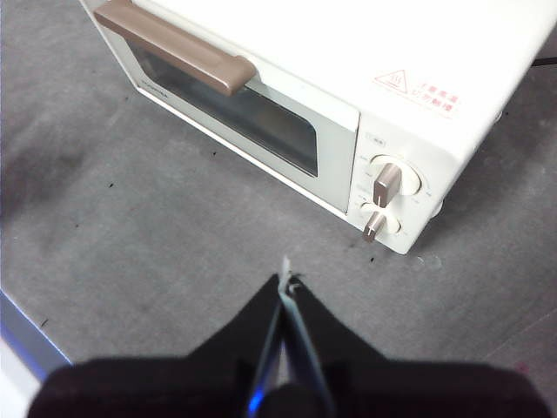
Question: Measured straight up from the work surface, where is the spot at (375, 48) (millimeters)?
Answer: 201mm

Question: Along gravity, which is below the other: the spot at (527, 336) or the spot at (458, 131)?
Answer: The spot at (527, 336)

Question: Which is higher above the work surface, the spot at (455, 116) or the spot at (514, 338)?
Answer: The spot at (455, 116)

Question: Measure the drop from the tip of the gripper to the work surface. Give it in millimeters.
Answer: 255mm

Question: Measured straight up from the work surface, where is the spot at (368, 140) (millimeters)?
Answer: 171mm

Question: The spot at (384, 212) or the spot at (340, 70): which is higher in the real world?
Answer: The spot at (340, 70)

